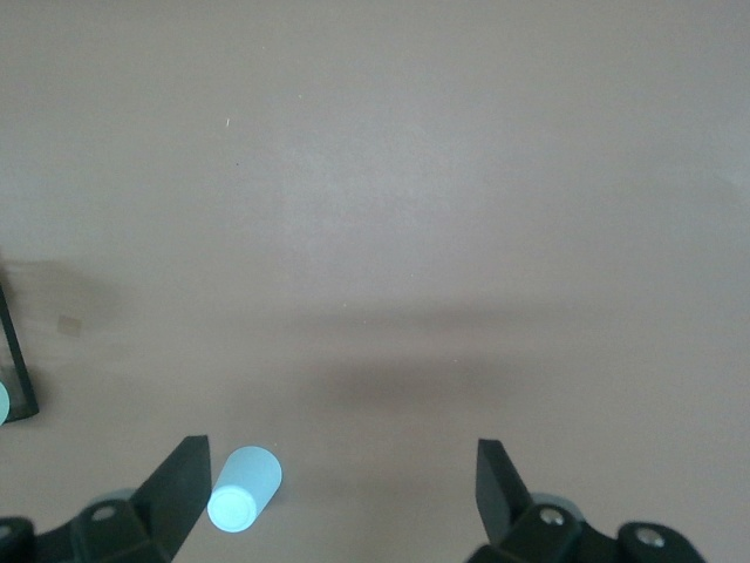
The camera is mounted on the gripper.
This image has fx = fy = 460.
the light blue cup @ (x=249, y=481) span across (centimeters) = 6.5
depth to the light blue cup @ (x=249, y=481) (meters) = 0.518
